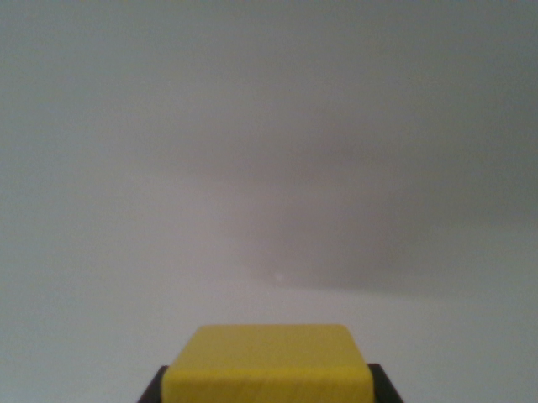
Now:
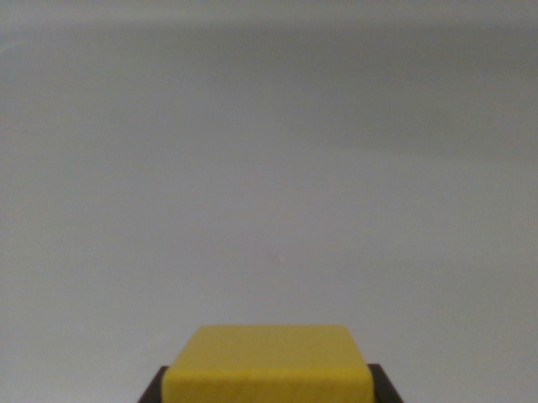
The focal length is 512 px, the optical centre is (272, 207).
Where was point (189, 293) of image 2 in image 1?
[126, 332]
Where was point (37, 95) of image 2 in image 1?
out of view
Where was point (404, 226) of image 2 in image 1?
[483, 222]
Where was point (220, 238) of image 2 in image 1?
[177, 241]
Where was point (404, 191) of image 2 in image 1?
[483, 163]
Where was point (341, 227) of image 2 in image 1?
[377, 223]
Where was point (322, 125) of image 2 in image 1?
[345, 55]
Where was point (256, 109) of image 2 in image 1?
[237, 29]
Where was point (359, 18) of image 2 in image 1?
out of view
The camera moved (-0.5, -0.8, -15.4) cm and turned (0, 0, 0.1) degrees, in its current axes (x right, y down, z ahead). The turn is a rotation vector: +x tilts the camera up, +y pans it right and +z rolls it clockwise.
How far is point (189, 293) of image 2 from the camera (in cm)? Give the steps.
Same point in image 1: (126, 332)
Lens distortion: small
With the camera's turn undone = (126, 332) rotated by (0, 0, -0.1) degrees = (126, 332)
Disparity in x = 126 - 189 = -63 px
Pixels from centre = 126 - 272 = -146 px
Depth = (focal length * move right - pixels from centre * move ahead) / disparity = (512 * (-0.5) - (-146) * (-15.4)) / (-63) = (-256 - 2248.4) / (-63) = -2504.4 / (-63) = 39.8 cm
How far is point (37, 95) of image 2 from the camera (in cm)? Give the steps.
Same point in image 1: out of view, so can't triangulate
Depth by eye: about 39.9 cm
